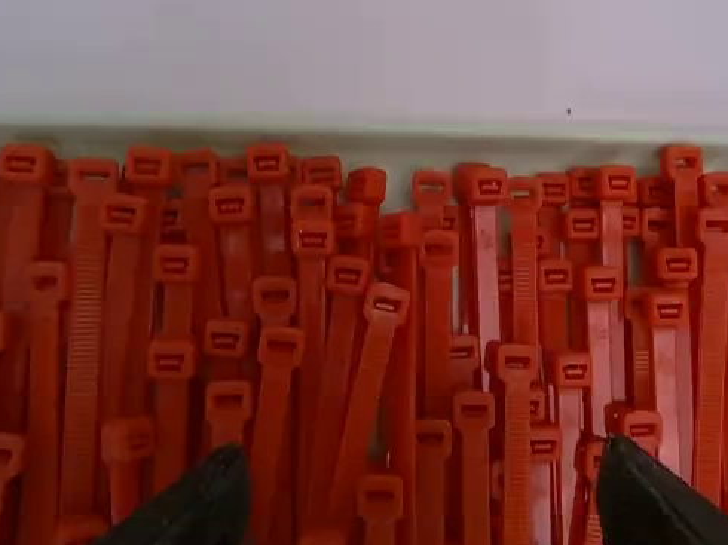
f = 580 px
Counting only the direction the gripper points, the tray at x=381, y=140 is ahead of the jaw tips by 6.8 cm.
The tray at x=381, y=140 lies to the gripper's left.
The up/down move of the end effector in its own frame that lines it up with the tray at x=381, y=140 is 3.7 cm up.
